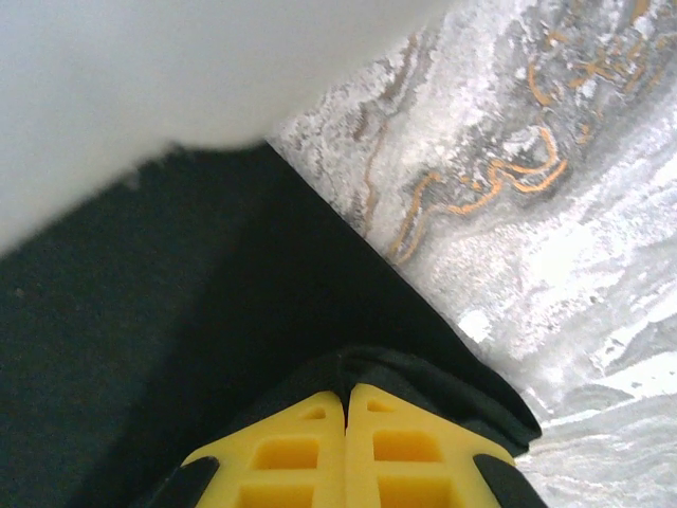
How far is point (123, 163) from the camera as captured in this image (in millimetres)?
132

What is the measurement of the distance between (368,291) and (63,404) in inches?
5.11

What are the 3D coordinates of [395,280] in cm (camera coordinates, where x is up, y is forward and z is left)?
(-0.9, 14.3, -1.9)

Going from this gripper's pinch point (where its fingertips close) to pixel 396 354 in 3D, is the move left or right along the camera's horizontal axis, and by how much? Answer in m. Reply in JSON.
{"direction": "right", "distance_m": 0.019}

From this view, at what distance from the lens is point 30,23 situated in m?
0.12

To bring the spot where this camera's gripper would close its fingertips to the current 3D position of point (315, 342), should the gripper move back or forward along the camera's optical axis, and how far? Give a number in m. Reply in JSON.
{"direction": "forward", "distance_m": 0.058}

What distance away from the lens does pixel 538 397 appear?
0.16m

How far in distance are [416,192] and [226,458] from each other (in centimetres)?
9.6

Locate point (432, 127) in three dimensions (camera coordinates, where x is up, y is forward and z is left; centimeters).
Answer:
(3.9, 12.6, -2.8)

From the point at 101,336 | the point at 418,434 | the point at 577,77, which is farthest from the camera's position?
the point at 101,336

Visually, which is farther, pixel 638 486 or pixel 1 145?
pixel 638 486

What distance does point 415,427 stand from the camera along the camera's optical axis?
72mm

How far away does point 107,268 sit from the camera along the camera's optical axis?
0.14m

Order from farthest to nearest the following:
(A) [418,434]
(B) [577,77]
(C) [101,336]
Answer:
1. (C) [101,336]
2. (B) [577,77]
3. (A) [418,434]

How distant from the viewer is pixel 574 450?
0.17 meters

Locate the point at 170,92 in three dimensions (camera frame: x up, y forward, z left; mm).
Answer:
(49, 125, 51)

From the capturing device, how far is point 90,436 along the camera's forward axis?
0.17 metres

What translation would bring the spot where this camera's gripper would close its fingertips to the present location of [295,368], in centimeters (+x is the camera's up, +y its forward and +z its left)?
(-0.7, 6.2, 1.8)

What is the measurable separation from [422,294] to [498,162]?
5.0 centimetres

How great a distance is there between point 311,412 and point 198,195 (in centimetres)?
8.5

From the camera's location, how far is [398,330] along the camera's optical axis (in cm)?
14.9

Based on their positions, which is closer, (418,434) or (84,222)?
(418,434)

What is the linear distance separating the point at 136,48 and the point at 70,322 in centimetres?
9.9

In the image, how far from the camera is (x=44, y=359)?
0.16 metres

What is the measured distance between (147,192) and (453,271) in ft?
0.35

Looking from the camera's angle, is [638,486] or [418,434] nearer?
[418,434]

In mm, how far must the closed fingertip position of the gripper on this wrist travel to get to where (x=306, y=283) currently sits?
58
